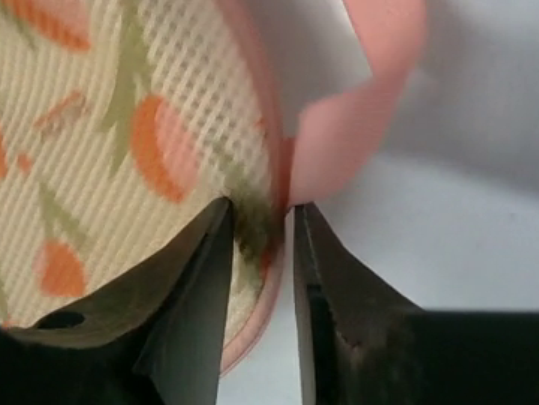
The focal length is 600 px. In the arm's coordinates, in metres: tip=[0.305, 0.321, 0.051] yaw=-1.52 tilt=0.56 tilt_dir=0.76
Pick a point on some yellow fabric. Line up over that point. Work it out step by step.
Yellow fabric: pixel (36, 84)
Where the gripper would land: (267, 194)
Error right in the picture ~ -0.071 m
Error up in the picture ~ 0.020 m
Picture right, in the arm's axes = (cos(yaw), sin(yaw)) = (cos(-1.52), sin(-1.52)) = (0.051, -0.999)
Picture up, in the arm's axes = (-sin(yaw), cos(yaw)) = (0.999, 0.051)
Move = error right * picture right + error up * picture up = -0.071 * (0.051, -0.999) + 0.020 * (0.999, 0.051) = (0.016, 0.072) m
New position = tip + move = (0.305, 0.321) + (0.016, 0.072) = (0.321, 0.393) m
Distance to move = sqrt(0.016**2 + 0.072**2) = 0.074 m
Already lined up (within 0.02 m)? 0.074 >= 0.02, so no
